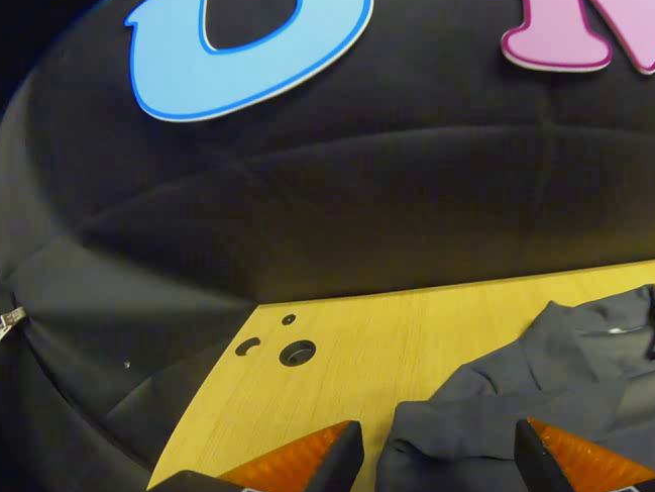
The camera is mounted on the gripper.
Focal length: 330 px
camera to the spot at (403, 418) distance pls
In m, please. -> Its depth is about 0.241 m.
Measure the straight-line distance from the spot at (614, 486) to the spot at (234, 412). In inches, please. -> Around 15.2 in.
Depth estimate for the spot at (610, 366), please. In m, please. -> Its depth is about 0.204 m.
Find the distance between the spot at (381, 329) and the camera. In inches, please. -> About 16.0 in.
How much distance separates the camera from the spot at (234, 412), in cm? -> 33.8 cm or so.
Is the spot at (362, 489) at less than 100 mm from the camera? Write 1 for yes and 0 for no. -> 0
